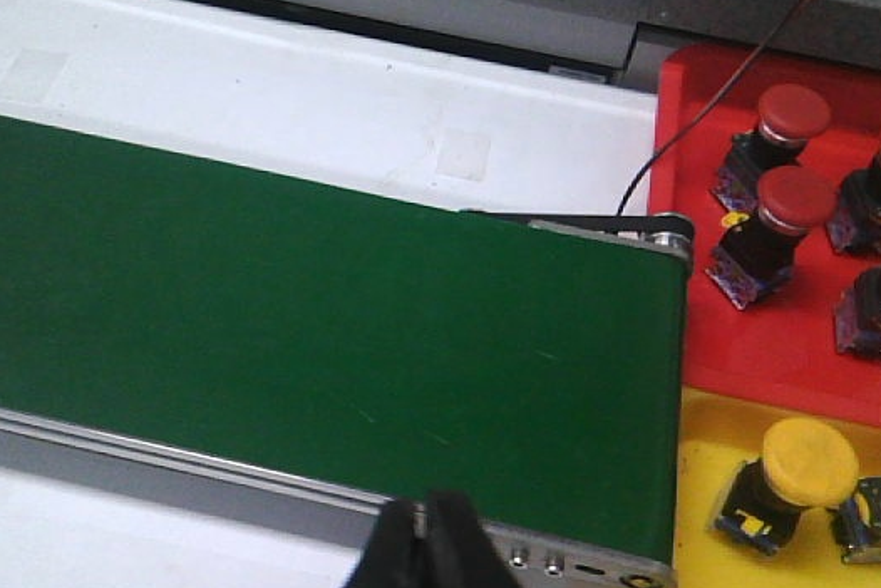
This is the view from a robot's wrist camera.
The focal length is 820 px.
Prompt: How wide should I open the fingers to get around the yellow button at 809,459? In mm, please.
Response: 37

Prompt: Estimate depth: the yellow button at 809,459. In mm, please.
Response: 328

